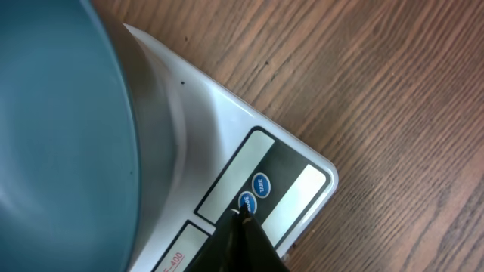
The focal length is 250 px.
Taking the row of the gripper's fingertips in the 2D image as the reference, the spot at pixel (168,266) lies below it.
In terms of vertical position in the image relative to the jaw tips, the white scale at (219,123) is further up.
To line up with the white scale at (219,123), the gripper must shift left.
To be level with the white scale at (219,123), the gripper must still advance 64 mm.
